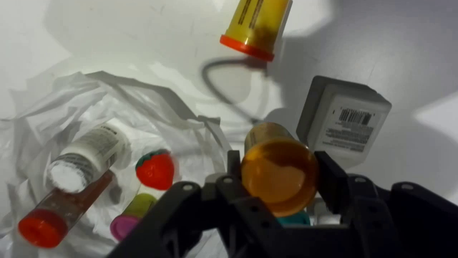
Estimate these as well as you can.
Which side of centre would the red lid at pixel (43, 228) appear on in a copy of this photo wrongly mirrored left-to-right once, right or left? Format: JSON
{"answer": "right"}
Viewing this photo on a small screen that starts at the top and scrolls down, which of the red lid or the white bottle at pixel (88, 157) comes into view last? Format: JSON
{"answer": "the red lid"}
